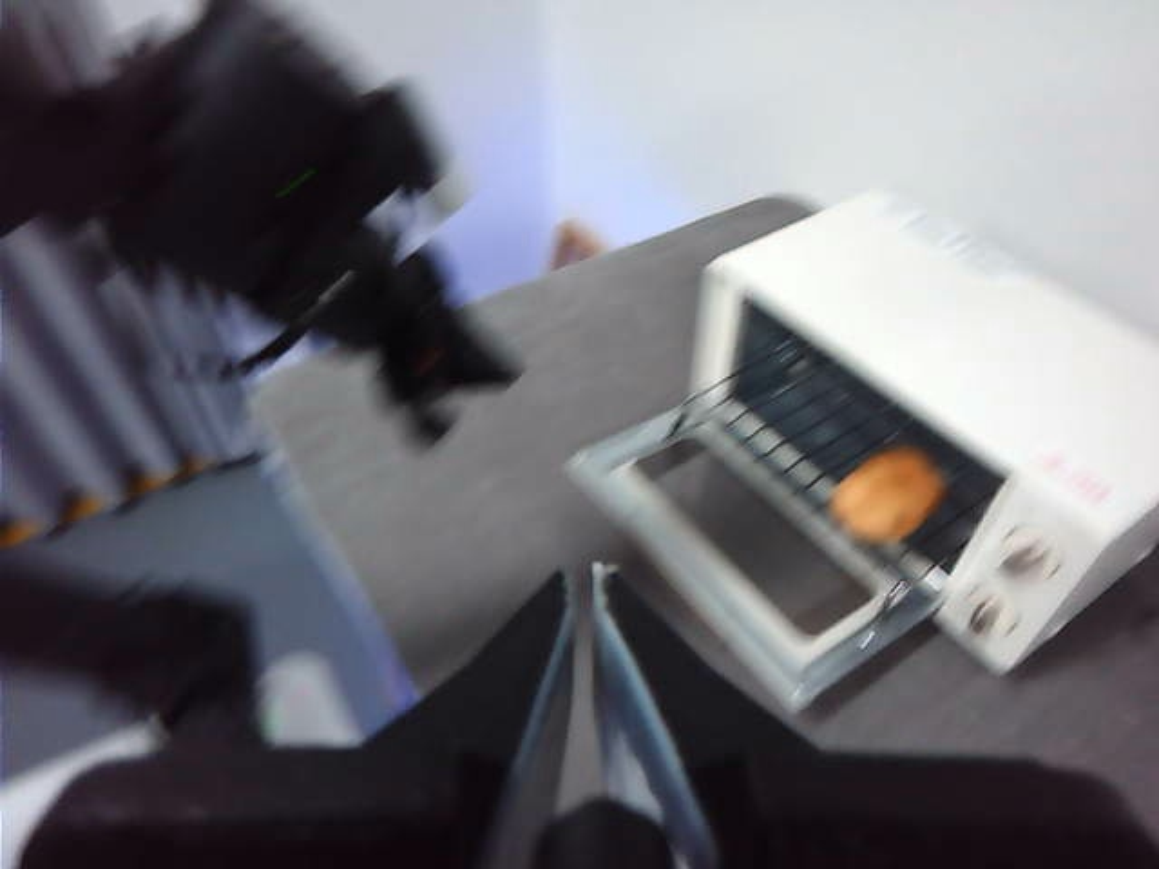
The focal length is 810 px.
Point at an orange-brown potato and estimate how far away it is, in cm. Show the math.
Location: (891, 493)
Edges: (851, 533), (927, 456)
Apparent size = √((927 - 851)² + (533 - 456)²) = 108 px
Physical size ≈ 8.3 cm
Depth = focal length × physical size / apparent size = 810 × 8.3 / 108 = 62.3 cm
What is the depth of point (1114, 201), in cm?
78.0
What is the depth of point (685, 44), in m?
1.13
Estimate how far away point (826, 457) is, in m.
0.74
